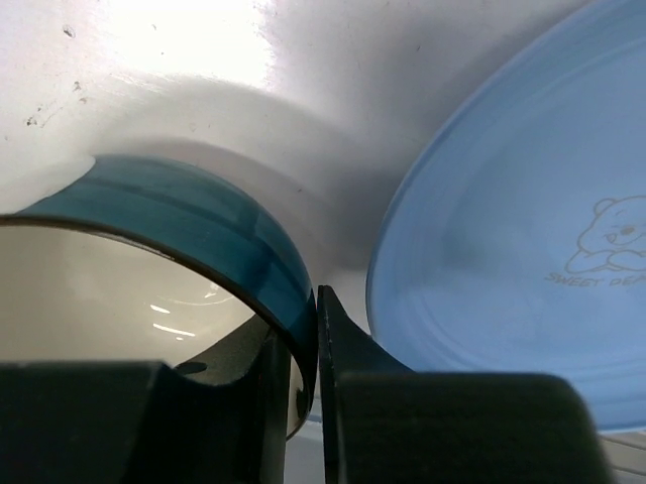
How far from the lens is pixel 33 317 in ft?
0.473

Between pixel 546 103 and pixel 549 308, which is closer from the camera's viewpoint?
pixel 546 103

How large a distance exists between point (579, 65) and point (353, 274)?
103 mm

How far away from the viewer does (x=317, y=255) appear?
161mm

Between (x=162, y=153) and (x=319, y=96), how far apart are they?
0.057m

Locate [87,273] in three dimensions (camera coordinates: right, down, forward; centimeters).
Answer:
(-9.2, 1.1, 15.3)

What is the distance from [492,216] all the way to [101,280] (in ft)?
0.498

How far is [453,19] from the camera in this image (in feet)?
0.353

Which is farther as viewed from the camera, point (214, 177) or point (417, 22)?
point (214, 177)

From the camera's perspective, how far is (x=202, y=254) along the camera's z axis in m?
0.092

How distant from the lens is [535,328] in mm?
175

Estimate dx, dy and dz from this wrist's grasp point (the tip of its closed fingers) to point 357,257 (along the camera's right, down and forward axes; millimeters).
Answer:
(21, -12, 11)

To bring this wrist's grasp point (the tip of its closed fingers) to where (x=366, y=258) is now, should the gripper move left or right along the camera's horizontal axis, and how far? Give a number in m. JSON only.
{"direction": "right", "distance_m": 0.024}

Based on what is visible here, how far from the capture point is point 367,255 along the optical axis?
0.160m

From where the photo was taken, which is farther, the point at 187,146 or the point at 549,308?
the point at 549,308

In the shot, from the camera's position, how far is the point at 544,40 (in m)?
0.102

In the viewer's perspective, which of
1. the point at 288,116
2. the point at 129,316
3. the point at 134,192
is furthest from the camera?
the point at 129,316

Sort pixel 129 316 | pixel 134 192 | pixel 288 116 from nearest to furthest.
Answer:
pixel 134 192, pixel 288 116, pixel 129 316

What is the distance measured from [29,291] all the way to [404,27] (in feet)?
0.499

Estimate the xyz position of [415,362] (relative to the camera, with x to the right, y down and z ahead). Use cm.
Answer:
(4.1, 5.1, 17.2)

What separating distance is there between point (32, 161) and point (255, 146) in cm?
8.2

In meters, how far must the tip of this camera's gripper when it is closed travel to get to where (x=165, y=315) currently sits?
0.067

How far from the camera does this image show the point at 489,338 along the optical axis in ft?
0.587

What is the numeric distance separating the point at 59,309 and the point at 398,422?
6.31 inches

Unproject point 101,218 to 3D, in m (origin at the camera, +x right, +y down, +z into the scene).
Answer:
(-0.049, -0.006, 0.087)

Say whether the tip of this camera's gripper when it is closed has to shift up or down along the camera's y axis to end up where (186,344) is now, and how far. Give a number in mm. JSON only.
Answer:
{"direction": "down", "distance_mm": 29}

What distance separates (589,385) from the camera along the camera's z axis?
0.618 feet
